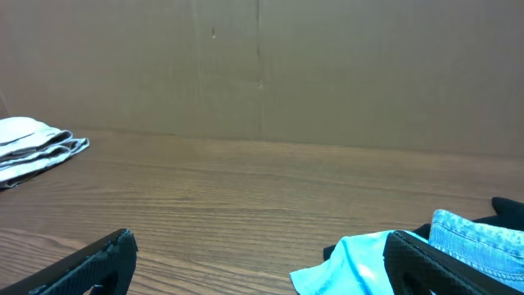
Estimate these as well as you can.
The gap from the gripper tips to the black garment located at (508, 220) is around 17.4 inches.
